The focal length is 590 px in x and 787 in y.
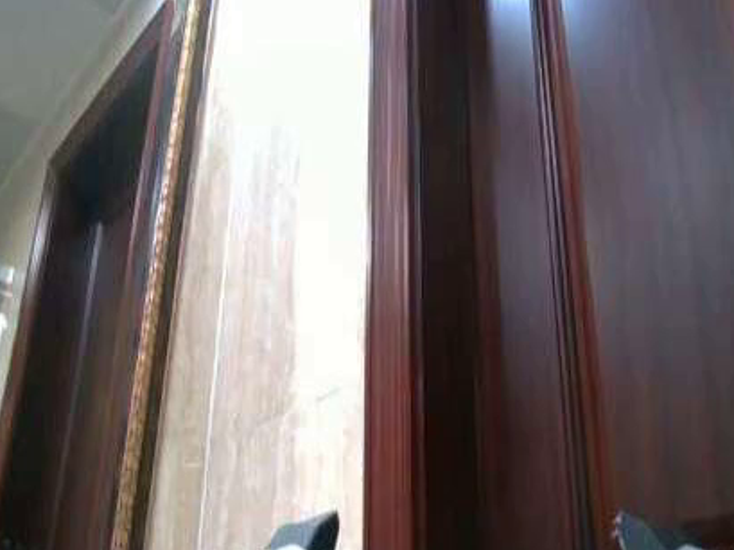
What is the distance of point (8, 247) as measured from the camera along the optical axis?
213.1cm

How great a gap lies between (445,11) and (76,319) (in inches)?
56.60

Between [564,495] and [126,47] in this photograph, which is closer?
[564,495]

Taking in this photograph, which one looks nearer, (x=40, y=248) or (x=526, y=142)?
(x=526, y=142)

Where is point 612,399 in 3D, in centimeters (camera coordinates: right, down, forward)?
(24.8, 9.3, 55.7)

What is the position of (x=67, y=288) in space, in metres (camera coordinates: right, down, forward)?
(-0.892, 0.037, 1.907)

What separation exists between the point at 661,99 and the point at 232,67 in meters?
0.797

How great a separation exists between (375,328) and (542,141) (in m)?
0.269

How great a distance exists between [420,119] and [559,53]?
185 mm

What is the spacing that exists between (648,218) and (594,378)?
0.137 meters

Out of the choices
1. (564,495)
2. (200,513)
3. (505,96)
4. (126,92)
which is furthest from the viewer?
(126,92)

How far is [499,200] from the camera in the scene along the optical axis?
72.8cm

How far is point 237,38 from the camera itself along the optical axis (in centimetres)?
117.6

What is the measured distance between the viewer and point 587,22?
2.318 feet

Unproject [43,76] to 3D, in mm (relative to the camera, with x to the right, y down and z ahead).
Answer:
(-999, -460, 2034)

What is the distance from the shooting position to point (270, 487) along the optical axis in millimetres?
789

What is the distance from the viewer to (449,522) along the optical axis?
0.583 meters

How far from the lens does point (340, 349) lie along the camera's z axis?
75.7 centimetres

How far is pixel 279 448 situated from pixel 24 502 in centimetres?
115.5

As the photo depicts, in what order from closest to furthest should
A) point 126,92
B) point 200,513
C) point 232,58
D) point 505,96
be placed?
1. point 505,96
2. point 200,513
3. point 232,58
4. point 126,92

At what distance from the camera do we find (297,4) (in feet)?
3.578

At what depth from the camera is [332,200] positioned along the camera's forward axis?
2.813 ft

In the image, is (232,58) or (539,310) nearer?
(539,310)
